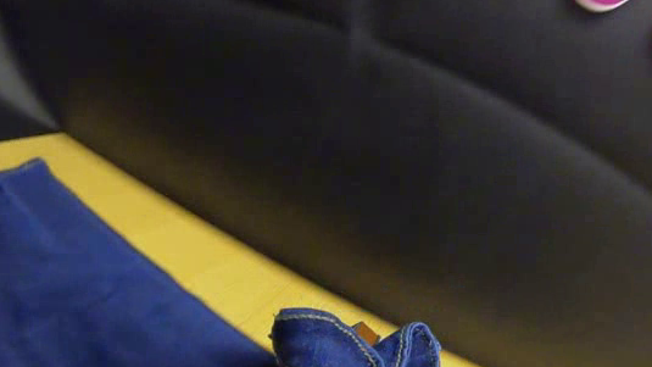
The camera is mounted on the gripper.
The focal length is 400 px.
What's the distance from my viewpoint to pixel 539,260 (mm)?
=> 246 millimeters.
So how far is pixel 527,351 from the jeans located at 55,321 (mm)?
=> 352 millimeters.
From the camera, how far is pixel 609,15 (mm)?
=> 177 millimeters.
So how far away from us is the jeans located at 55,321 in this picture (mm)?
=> 170 millimeters.
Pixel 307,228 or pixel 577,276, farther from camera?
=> Pixel 307,228.
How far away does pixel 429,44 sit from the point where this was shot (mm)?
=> 232 millimeters.
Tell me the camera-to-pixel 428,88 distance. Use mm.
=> 243 millimeters.
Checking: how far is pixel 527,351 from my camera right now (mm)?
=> 271 millimeters.
